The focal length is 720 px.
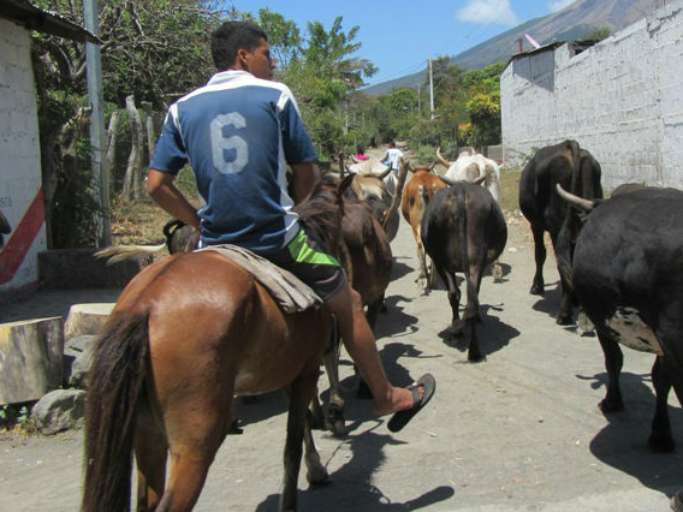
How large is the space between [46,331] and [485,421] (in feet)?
10.1

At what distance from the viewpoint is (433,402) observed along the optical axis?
5263 mm

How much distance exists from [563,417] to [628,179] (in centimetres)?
918

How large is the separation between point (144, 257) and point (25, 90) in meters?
2.94

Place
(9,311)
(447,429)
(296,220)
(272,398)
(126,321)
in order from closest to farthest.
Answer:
(126,321)
(296,220)
(447,429)
(272,398)
(9,311)

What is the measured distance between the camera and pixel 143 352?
2.59 meters

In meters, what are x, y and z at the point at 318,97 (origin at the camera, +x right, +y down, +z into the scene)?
(-1.00, -7.24, 33.05)

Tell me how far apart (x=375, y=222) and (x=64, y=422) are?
2.56 m

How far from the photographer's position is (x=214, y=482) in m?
4.29

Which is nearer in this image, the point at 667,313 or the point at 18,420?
the point at 667,313

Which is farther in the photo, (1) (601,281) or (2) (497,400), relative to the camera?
(2) (497,400)

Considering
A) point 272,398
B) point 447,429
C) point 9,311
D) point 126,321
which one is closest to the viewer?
point 126,321

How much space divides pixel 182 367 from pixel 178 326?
0.47 feet

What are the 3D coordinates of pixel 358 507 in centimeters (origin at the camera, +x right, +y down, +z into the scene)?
(10, 133, 385)

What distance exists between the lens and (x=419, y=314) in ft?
26.3

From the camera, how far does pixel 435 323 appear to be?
756cm

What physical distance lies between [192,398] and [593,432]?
286cm

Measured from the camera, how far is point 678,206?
345 cm

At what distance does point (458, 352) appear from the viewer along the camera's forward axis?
6476mm

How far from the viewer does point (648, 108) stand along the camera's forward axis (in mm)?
11798

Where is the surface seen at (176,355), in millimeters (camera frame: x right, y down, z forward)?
(-566, 344, 2628)

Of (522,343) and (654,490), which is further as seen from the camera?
(522,343)

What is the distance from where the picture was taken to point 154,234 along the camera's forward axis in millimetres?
12875
